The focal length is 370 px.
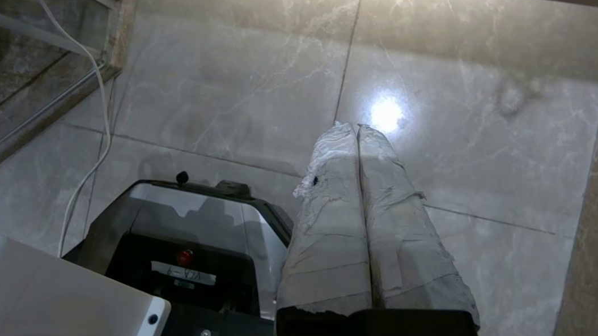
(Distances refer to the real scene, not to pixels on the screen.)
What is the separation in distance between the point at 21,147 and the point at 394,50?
103.2cm

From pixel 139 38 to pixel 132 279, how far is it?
0.615 metres

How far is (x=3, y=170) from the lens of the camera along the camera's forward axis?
1.074 m

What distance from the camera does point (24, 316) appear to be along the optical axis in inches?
11.44

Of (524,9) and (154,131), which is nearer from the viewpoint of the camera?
(524,9)

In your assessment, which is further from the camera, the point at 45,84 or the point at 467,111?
the point at 45,84

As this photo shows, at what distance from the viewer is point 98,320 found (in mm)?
366

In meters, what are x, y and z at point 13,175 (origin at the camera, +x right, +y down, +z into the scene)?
(-0.789, 0.021, 1.067)

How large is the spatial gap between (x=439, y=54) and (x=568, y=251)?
53.0 centimetres

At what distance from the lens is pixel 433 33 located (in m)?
0.823

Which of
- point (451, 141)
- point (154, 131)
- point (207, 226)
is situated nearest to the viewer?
point (207, 226)

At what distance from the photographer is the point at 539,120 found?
775mm

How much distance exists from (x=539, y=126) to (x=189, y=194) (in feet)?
2.472

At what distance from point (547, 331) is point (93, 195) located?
1.164 meters

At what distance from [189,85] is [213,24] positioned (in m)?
0.167

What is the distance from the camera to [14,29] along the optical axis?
2.401 ft

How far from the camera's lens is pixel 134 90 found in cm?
98.9

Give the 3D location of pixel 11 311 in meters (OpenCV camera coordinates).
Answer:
(-0.206, 0.103, 0.280)

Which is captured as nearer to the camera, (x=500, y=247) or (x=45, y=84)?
(x=500, y=247)

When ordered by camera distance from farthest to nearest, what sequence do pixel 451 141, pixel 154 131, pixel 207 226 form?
pixel 154 131, pixel 451 141, pixel 207 226

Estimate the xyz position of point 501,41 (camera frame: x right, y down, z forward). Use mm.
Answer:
(458, -287, 791)

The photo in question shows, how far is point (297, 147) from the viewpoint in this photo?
0.897 m

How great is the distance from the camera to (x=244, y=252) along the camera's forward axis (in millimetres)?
667
